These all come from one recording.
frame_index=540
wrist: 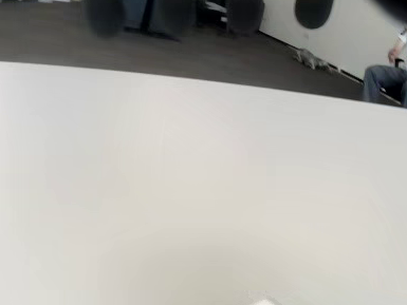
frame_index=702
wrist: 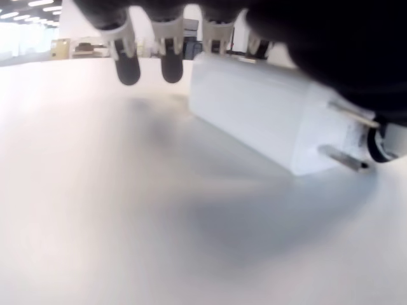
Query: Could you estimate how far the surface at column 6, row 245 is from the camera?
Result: 39 mm
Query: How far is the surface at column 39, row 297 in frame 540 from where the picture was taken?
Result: 170 mm
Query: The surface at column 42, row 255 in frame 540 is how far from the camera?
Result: 195 mm
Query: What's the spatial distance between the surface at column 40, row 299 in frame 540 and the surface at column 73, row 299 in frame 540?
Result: 15 mm
